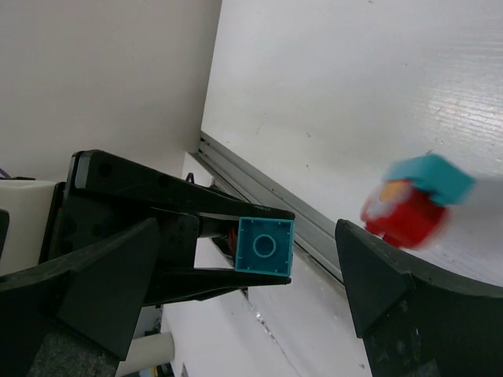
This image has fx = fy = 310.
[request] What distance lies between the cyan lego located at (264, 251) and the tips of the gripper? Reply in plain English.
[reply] From the fingertips, the distance to the cyan lego located at (264, 251) comes to 36 millimeters.
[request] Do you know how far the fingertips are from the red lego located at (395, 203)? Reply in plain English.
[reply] Distance from the claw tips to the red lego located at (395, 203) is estimated at 165 millimeters.
